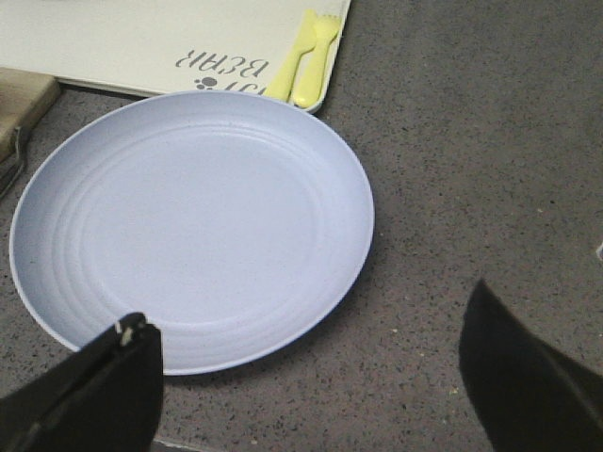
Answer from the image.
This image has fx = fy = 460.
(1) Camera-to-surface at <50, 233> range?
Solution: The surface at <50, 233> sits about 30.0 cm away.
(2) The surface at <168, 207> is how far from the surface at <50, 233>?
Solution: Around 7.6 cm.
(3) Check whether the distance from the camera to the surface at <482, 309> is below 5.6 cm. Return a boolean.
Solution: false
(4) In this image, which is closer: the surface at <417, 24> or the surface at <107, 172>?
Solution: The surface at <107, 172>, it seems.
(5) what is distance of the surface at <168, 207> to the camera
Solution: Estimated at 33.4 cm.
